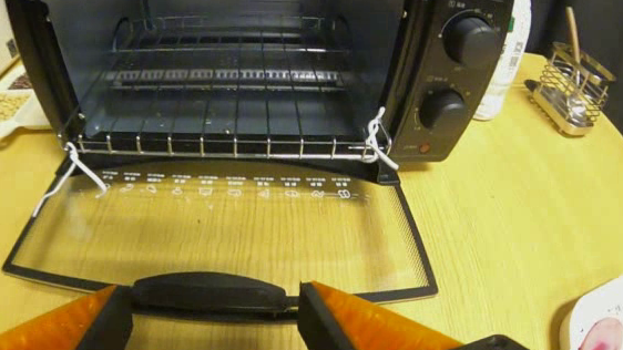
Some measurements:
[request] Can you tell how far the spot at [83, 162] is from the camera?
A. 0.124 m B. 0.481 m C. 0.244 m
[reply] C
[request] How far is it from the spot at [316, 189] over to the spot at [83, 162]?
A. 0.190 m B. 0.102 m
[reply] A
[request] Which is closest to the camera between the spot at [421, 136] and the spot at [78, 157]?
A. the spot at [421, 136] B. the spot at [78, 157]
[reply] B
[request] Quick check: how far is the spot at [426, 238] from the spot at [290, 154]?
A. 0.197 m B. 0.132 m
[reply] B
